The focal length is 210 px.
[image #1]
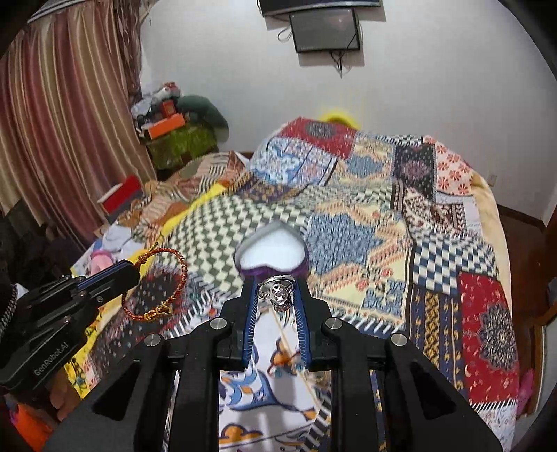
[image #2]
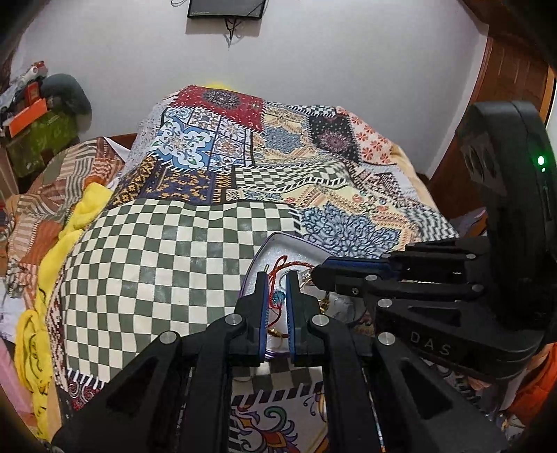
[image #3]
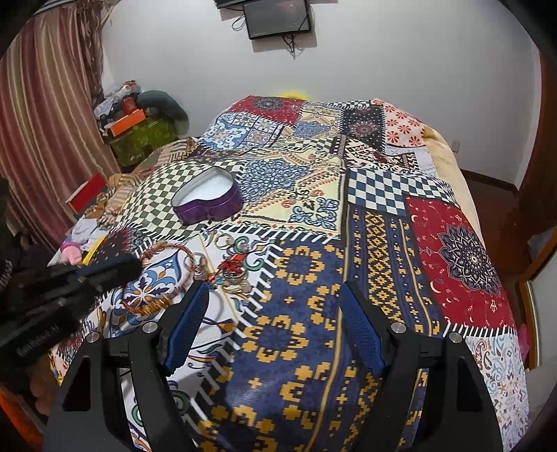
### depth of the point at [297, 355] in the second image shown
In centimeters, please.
6.5 centimetres

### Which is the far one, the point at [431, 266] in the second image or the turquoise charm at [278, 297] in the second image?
the turquoise charm at [278, 297] in the second image

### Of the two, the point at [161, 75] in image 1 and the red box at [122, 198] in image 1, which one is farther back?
the point at [161, 75] in image 1

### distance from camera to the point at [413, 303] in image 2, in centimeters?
8.0 centimetres

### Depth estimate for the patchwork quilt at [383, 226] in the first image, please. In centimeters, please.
31.3 centimetres

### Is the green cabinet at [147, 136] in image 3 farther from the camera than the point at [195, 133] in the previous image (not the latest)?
yep

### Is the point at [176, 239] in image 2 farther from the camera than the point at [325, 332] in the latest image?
yep

